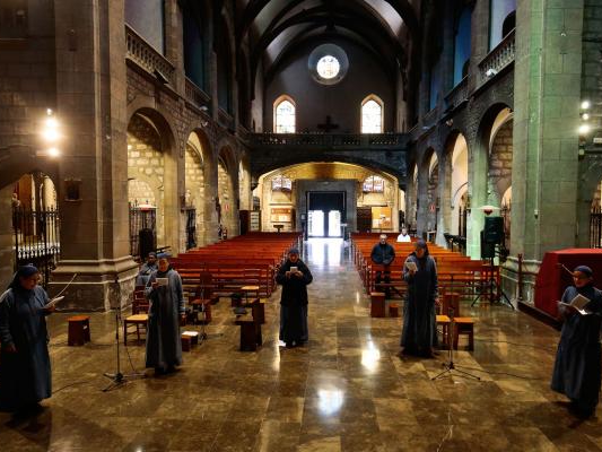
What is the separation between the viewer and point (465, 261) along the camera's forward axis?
11.3m

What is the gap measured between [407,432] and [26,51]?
1042cm

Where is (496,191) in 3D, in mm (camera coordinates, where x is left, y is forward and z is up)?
(-6637, 14823, 1169)

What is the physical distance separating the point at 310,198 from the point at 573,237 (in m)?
23.4

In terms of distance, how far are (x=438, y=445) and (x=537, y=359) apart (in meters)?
3.15

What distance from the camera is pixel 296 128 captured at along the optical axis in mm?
30315

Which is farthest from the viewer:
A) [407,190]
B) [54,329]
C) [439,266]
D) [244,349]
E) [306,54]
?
[306,54]

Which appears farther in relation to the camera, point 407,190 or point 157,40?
point 407,190

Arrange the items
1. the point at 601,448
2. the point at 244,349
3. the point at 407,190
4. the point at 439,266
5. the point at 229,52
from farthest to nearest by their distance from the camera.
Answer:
1. the point at 407,190
2. the point at 229,52
3. the point at 439,266
4. the point at 244,349
5. the point at 601,448

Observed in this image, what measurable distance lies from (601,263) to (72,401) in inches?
331

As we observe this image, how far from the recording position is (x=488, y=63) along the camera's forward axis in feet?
41.6

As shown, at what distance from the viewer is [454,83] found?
57.4ft

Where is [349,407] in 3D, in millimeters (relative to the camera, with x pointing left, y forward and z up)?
(-534, 4801, -1989)

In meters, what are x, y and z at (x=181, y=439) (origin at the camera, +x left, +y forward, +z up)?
(1.13, 4.16, -2.02)

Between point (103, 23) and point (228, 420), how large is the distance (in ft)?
28.7

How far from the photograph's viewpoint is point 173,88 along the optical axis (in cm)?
1357

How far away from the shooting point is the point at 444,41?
57.2 feet

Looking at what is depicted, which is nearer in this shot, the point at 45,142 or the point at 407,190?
the point at 45,142

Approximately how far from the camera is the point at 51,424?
4494 mm

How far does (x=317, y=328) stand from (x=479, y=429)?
4008 millimetres

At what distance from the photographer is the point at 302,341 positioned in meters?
7.02

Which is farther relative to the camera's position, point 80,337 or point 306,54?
point 306,54

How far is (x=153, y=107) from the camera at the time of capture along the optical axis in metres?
12.2
